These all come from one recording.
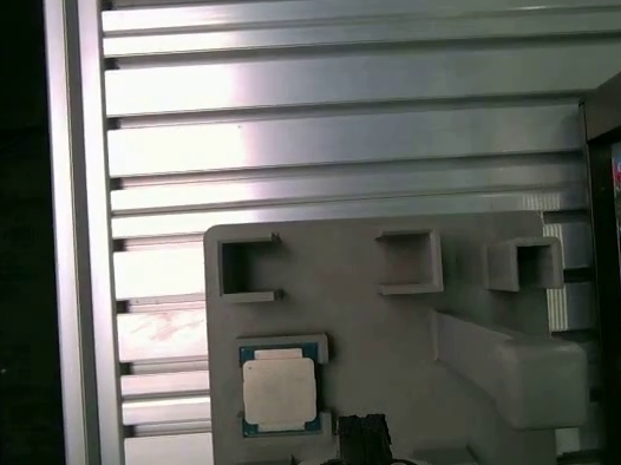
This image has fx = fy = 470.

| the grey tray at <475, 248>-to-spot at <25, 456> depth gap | 82 cm |
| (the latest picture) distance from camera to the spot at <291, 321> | 29 cm |
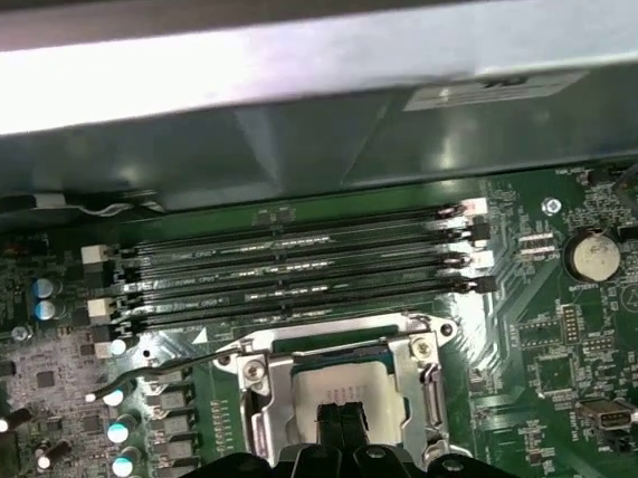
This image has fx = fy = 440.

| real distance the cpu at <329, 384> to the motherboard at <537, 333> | 9 cm |
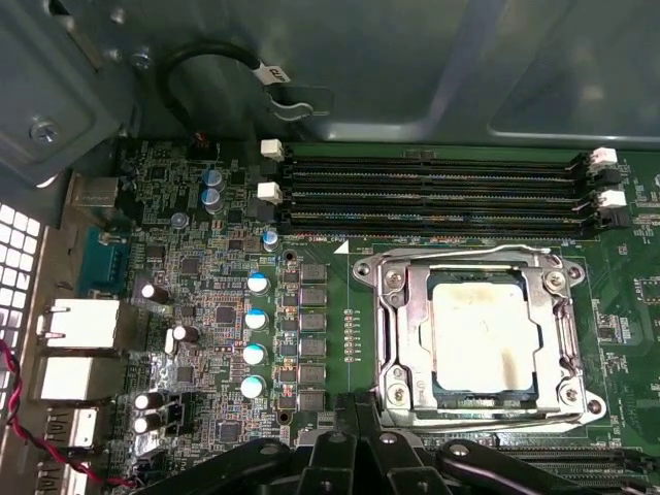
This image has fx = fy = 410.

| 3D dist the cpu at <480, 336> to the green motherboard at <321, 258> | 7 cm |
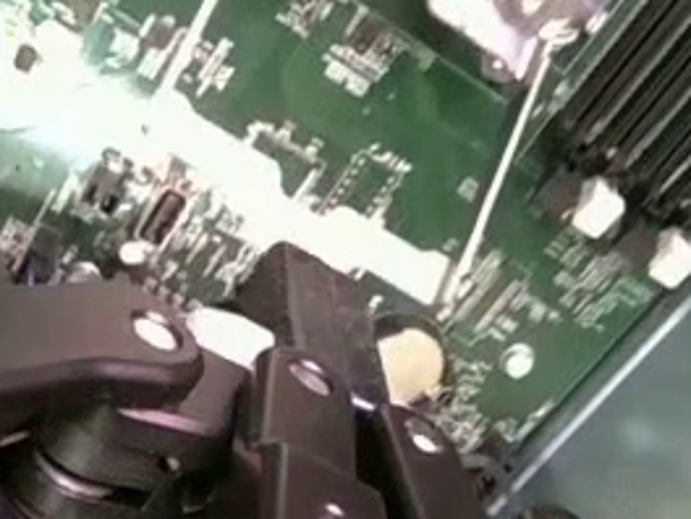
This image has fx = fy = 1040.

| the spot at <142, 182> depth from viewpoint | 22 cm |
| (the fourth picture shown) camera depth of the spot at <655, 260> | 22 cm |
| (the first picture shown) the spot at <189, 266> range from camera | 30 cm |
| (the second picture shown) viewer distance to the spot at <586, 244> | 19 cm |
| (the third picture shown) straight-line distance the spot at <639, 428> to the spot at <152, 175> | 24 cm |
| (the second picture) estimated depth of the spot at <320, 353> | 18 cm |
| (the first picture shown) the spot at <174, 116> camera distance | 31 cm |
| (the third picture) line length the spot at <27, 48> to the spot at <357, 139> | 13 cm |
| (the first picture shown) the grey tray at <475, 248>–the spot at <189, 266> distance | 18 cm |
